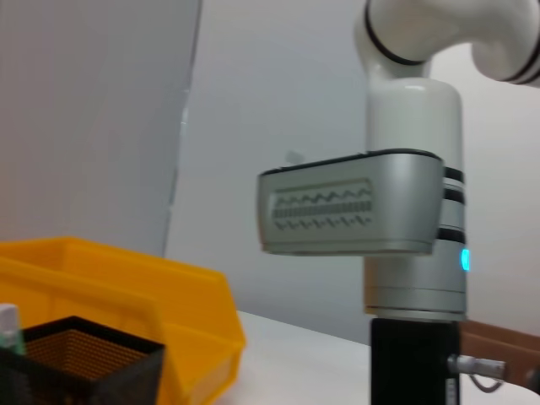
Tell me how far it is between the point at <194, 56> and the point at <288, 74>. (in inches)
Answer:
About 6.5 in apart.
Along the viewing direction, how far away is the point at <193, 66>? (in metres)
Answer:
Its depth is about 0.887 m.
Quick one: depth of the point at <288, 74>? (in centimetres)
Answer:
87.5 cm from the camera.
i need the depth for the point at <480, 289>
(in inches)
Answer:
About 113.6 in.
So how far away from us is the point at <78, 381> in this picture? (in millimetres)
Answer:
The depth is 252 mm.
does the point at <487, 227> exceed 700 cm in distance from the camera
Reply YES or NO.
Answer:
NO
